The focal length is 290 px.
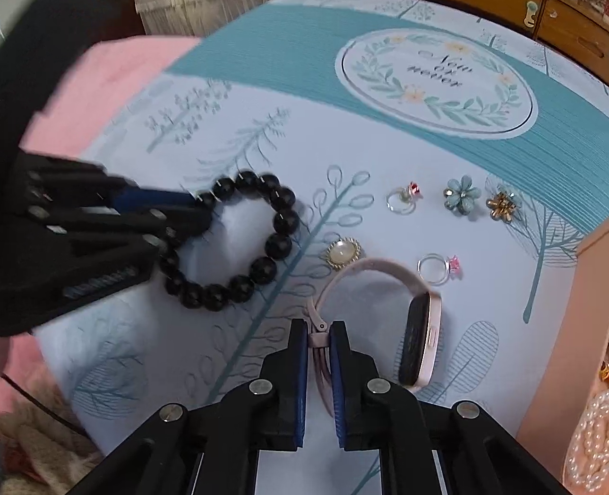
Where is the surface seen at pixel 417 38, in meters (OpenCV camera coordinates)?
(0.128, -0.244, 0.252)

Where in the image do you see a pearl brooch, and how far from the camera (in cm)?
[343,254], 15.6 cm

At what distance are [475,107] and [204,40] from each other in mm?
379

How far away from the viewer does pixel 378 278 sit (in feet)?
0.487

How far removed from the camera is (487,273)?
0.138m

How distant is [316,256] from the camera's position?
0.523 feet

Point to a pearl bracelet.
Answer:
(605, 431)

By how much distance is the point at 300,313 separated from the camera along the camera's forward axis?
148 mm

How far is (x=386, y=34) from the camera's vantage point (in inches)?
10.29

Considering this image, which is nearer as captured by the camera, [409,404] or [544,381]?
[409,404]

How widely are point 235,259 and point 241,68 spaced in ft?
0.741

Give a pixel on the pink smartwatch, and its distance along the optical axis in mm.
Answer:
[421, 337], 110 mm

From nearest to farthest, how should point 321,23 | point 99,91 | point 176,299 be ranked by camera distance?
point 176,299
point 321,23
point 99,91

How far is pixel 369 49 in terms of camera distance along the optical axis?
0.811ft

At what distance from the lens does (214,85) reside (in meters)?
0.259

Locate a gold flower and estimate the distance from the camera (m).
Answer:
[501, 204], 0.149 m

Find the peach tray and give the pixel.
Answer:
(595, 247)

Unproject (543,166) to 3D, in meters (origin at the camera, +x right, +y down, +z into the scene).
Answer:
(0.183, -0.065, 0.160)

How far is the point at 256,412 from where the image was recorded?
6.7cm

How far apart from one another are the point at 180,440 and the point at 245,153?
189 millimetres

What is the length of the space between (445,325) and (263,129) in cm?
18.5

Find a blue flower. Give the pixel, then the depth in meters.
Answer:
(461, 195), 0.154 meters

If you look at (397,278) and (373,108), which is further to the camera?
(373,108)
